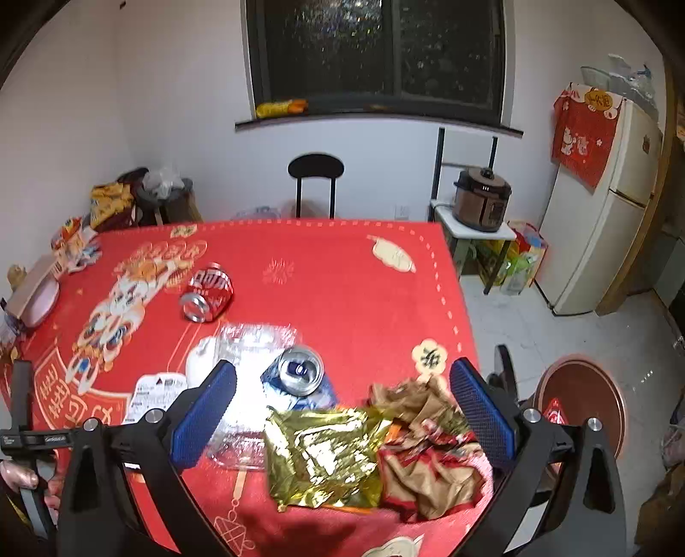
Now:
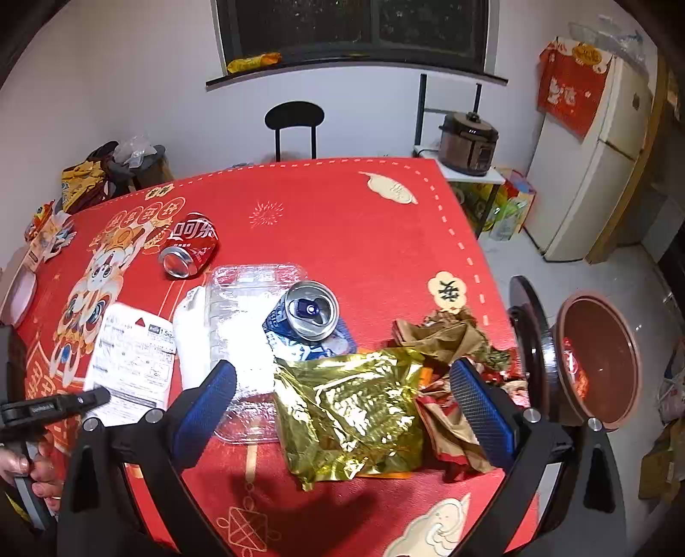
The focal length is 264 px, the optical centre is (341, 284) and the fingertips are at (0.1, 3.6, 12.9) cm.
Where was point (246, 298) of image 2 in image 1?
[248, 353]
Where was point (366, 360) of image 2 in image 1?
[341, 414]
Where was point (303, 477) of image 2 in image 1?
[280, 500]
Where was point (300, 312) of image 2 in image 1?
[290, 371]
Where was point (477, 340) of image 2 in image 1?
[439, 408]
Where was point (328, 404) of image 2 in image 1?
[304, 446]
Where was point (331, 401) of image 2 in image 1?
[307, 444]
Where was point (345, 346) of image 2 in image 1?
[327, 401]
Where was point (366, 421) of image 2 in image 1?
[334, 463]
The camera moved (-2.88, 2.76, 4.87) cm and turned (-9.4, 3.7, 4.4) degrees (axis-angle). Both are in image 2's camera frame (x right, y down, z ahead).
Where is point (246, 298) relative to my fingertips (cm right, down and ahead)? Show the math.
Same point in image 1: (248, 353)
Lens distortion: too large to triangulate
Estimated depth ≈ 25.9 cm
Right of the camera ≈ -9.7 cm
Down from the camera ≈ 1.4 cm
Offset = (right, down, depth) - fingertips = (-9.7, 1.4, 25.9) - (0.1, 3.6, 12.9) = (-9.8, -2.2, 13.0) cm
Between the fingers? no
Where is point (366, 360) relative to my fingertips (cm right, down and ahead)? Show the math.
Same point in image 1: (341, 414)
Lens distortion: small
With the camera's turn undone = (341, 414) rotated by (9.4, -3.7, -4.4) degrees = (332, 364)
Shift in x = 332 - 366 = -34 px
Pixels from centre = 332 - 341 = -9 px
Depth = (focal length * move right - pixels from centre * move ahead) / shift = (264 * (-2.88) - (-9) * 4.87) / (-34) = (-760.32 - (-43.83)) / (-34) = -716.49 / (-34) = 21.1 cm
Right of the camera ≈ 2.1 cm
Down from the camera ≈ 6.2 cm
Offset = (right, down, depth) - fingertips = (2.1, 6.2, 21.1) - (0.1, 3.6, 12.9) = (2.0, 2.6, 8.2) cm
Between the fingers? no
